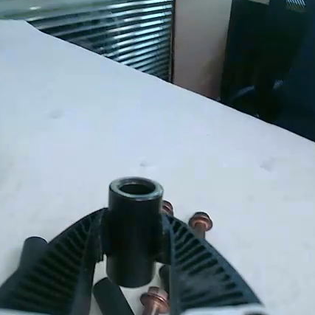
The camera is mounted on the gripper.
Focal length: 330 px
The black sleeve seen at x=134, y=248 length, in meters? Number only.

0.042

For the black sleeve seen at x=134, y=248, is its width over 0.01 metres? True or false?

True

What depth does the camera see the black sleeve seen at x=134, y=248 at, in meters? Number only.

0.122

